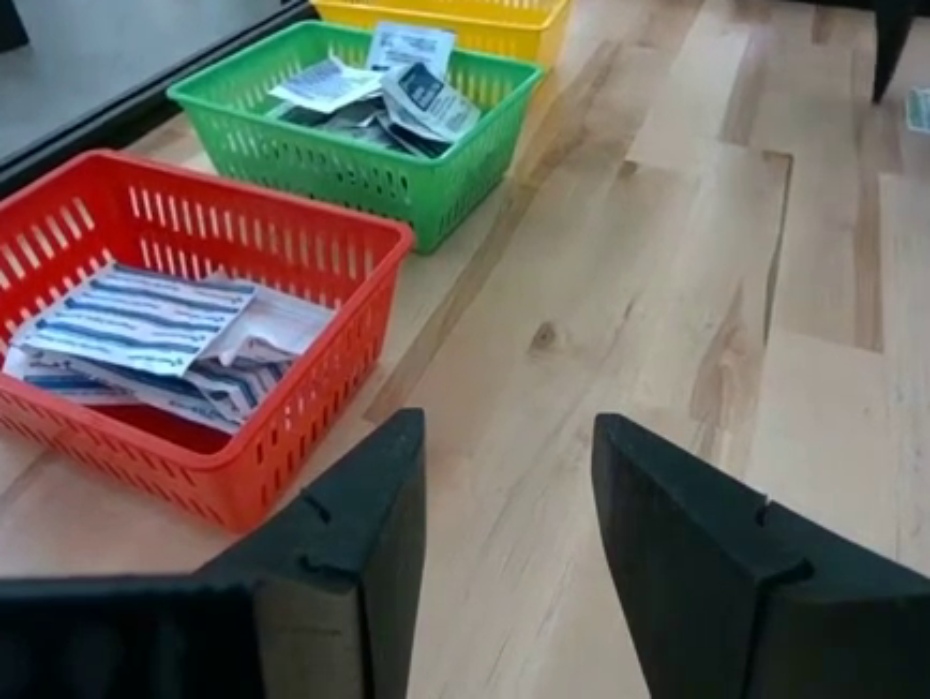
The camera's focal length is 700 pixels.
- Suppose the red basket at pixel (125, 209) gets nudged to the left in the picture; would it end up more centred?
= no
- Would the NumPy slice img[:, img.shape[1] // 2:] include the part of the red basket at pixel (125, 209)?
= no
- With the camera turning rightward, would whatever is at the centre of the current view leave the shot later or earlier than the green basket at pixel (305, 161)?
= later
